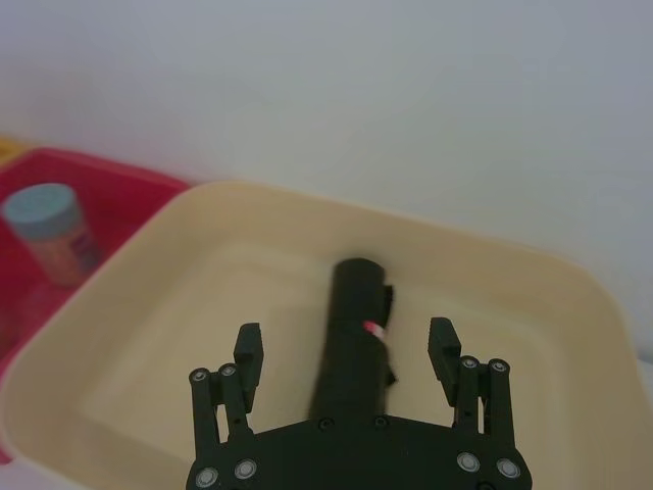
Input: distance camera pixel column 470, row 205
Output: That's 29.6 cm.
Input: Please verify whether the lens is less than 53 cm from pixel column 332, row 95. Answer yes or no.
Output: yes
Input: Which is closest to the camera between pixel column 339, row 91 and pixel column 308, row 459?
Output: Pixel column 308, row 459, it seems.
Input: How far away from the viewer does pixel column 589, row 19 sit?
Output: 19.5 cm or so.
